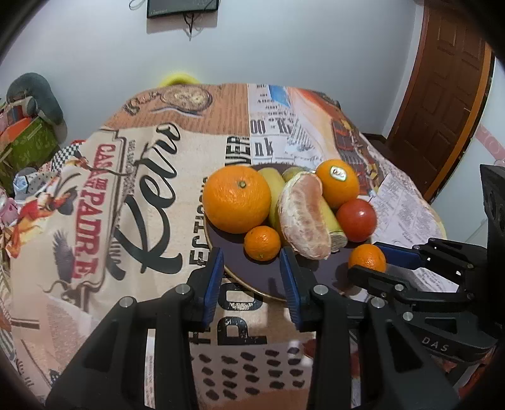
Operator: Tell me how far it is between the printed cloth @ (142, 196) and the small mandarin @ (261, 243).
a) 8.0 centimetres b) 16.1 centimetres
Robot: b
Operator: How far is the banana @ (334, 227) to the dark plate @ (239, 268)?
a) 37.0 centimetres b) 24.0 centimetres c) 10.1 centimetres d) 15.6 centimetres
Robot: c
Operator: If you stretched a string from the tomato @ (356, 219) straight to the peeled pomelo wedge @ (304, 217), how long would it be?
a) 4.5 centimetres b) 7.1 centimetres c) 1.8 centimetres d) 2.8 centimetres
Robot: b
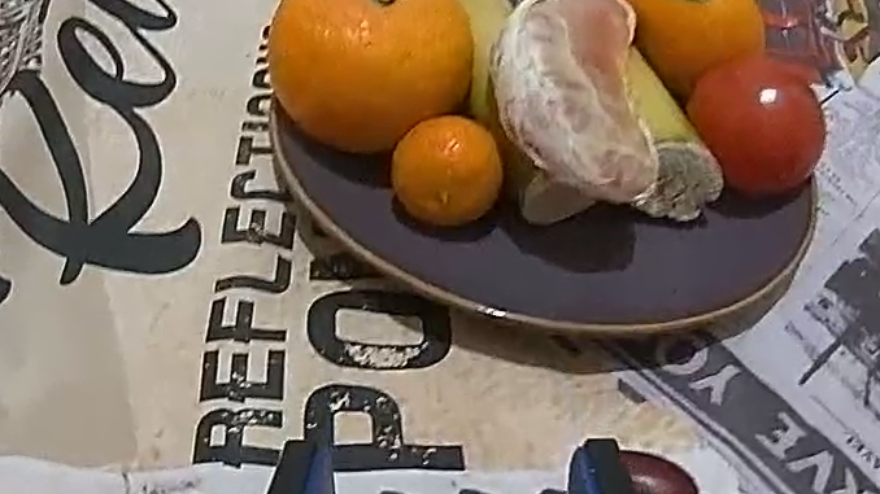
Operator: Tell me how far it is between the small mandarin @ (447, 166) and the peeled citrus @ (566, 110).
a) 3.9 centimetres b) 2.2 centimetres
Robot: a
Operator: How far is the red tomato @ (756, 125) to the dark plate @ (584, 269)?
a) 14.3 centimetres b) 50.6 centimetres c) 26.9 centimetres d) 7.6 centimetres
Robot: d
